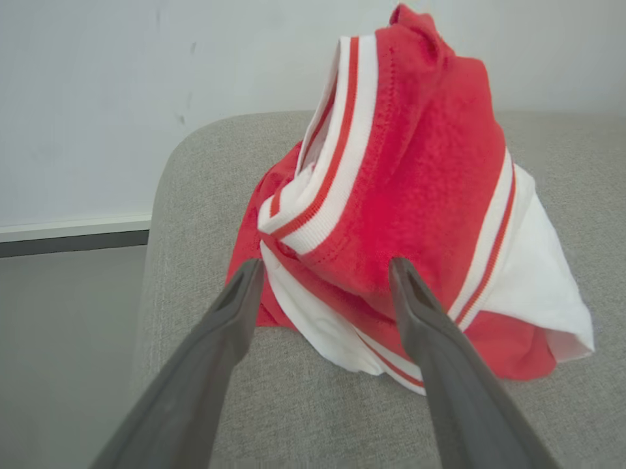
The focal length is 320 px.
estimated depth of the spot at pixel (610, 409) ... 12.4 centimeters
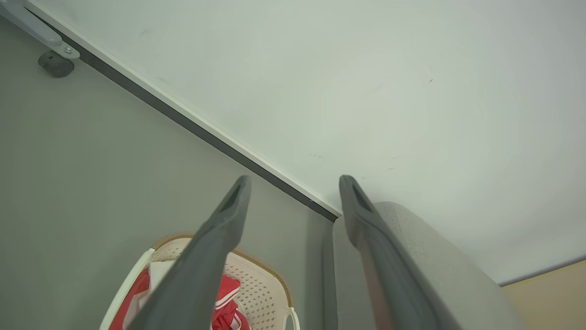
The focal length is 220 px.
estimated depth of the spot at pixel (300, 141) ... 69.1 centimeters
